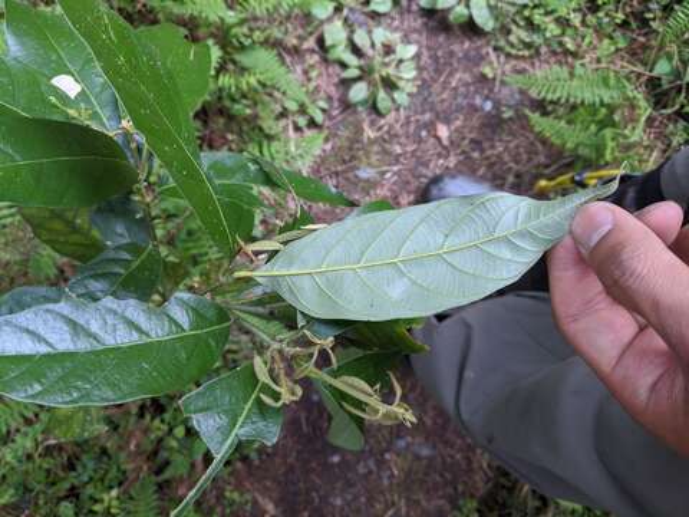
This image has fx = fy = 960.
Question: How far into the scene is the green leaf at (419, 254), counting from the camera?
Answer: 35.9 cm

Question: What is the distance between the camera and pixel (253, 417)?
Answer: 38.2 cm

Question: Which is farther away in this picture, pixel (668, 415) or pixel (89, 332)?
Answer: pixel (668, 415)

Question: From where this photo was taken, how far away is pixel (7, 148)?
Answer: 37.6 cm

